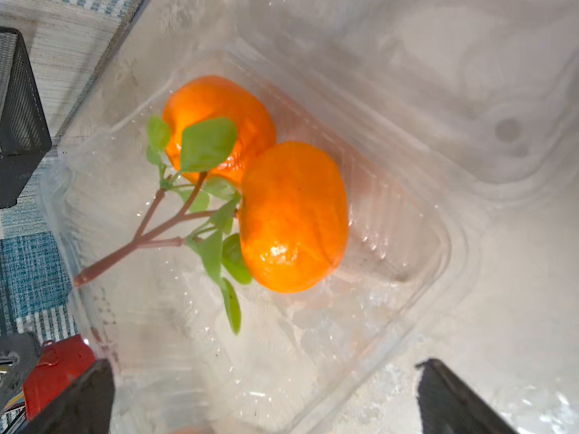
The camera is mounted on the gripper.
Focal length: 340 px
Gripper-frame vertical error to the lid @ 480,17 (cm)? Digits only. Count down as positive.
-8.4

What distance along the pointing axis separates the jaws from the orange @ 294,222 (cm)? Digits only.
5.7

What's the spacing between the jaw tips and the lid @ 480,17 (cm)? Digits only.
14.2

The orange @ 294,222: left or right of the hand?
right

